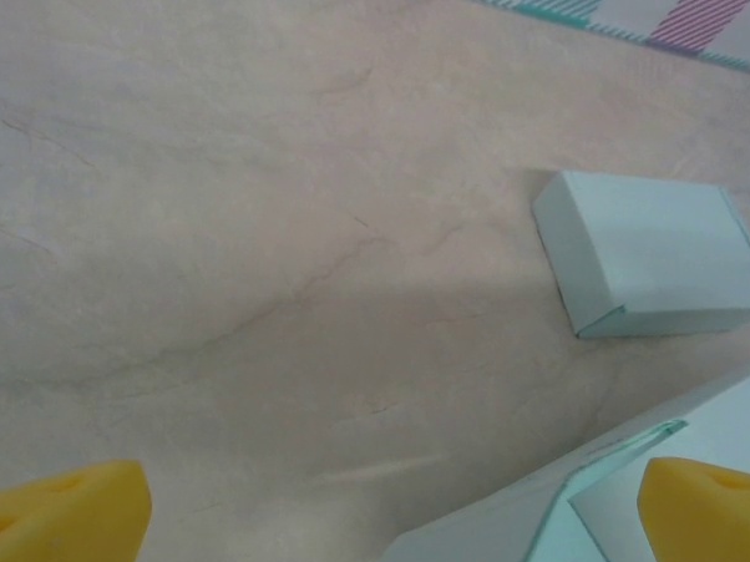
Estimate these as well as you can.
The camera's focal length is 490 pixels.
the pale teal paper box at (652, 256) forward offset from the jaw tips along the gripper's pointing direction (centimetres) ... 22.2
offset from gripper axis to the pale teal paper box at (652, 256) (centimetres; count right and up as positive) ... [16.7, -3.8]
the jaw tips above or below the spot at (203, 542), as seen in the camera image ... above
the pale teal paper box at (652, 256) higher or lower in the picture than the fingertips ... higher
